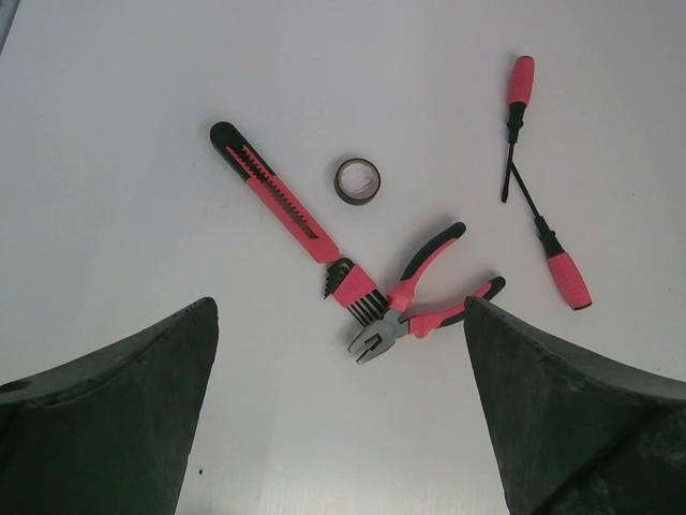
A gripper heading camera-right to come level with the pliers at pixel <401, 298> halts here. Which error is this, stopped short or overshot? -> Stopped short.
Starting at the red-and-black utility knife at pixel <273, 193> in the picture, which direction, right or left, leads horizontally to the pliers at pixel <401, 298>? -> Right.
